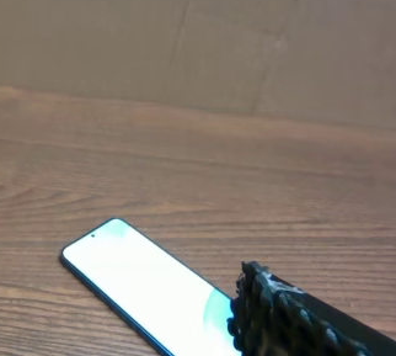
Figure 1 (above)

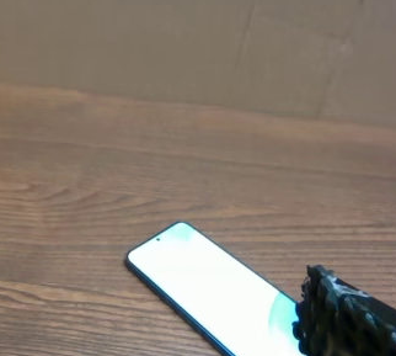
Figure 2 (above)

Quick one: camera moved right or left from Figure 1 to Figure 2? left
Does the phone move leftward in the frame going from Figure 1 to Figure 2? no
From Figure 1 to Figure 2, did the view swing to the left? yes
